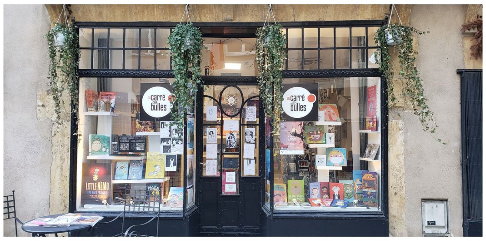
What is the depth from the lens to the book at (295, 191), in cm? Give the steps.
Opposite edges: (298, 180), (298, 202)
Real size across the line of sight ~ 35.3 cm
Size in the image = 202 - 180 = 22 px
Focal length ~ 320 px
Distance from the camera = focal length * real size / size in the image = 320 * 35.3 / 22 = 513.5 cm
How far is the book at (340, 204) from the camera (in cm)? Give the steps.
Opposite edges: (331, 202), (348, 204)
Real size across the line of sight ~ 25.7 cm
Size in the image = sqrt((348 - 331)**2 + (204 - 202)**2) = 17 px
Distance from the camera = focal length * real size / size in the image = 320 * 25.7 / 17 = 483.8 cm
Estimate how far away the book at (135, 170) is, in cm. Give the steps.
Opposite edges: (135, 160), (135, 179)
Real size across the line of sight ~ 30.5 cm
Size in the image = 179 - 160 = 19 px
Distance from the camera = focal length * real size / size in the image = 320 * 30.5 / 19 = 513.7 cm
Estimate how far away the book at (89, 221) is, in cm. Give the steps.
Opposite edges: (71, 225), (103, 217)
Real size across the line of sight ~ 39.0 cm
Size in the image = sqrt((103 - 71)**2 + (225 - 217)**2) = 33 px
Distance from the camera = focal length * real size / size in the image = 320 * 39.0 / 33 = 378.2 cm
